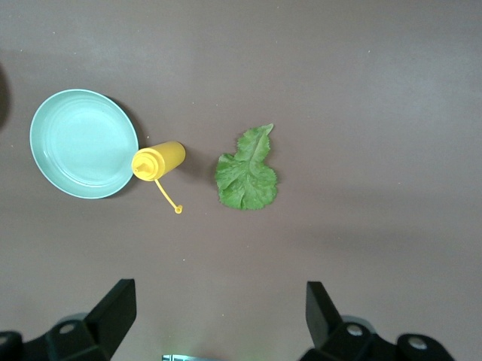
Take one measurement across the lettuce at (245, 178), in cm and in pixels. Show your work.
Real span ~ 14.3 cm
Opposite edges: (242, 134), (248, 209)
Apparent span = sqrt((248 - 242)**2 + (209 - 134)**2) = 75 px
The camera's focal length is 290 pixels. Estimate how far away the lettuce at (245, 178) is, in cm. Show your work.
Depth = focal length * real span / apparent span = 290 * 14.3 / 75 = 55.3 cm
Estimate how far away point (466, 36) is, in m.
0.481
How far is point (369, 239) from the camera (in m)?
0.572
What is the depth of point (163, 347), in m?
0.653
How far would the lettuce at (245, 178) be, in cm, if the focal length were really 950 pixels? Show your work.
Depth = focal length * real span / apparent span = 950 * 14.3 / 75 = 181.1 cm
